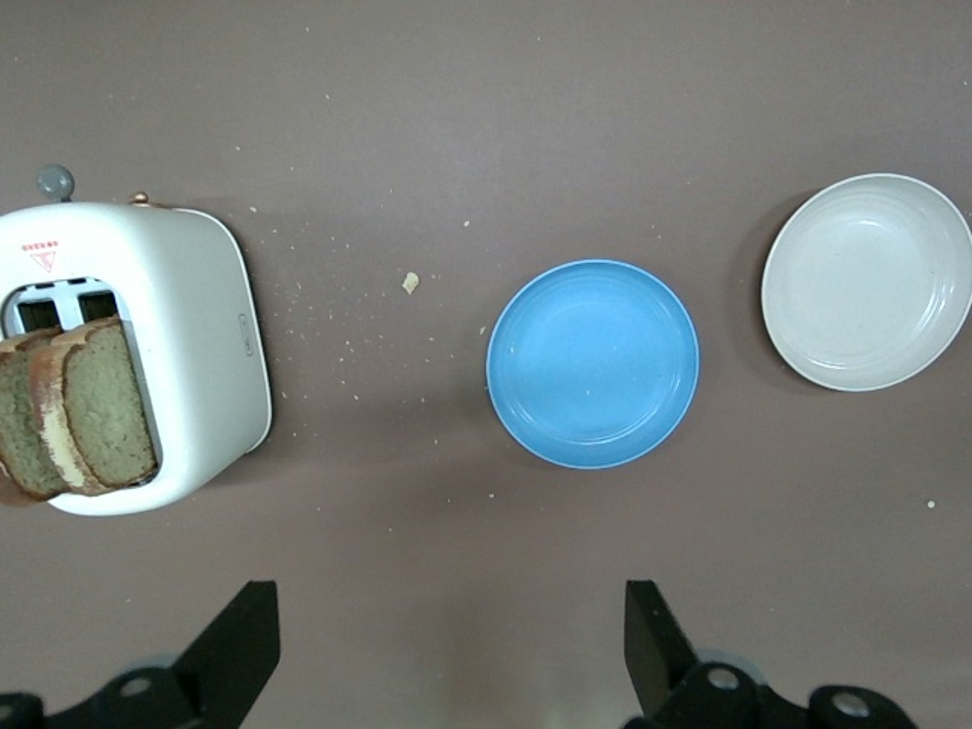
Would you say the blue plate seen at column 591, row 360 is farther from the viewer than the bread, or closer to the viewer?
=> farther
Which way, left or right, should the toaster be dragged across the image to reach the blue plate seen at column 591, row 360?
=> right
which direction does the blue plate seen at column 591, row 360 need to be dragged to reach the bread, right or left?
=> left
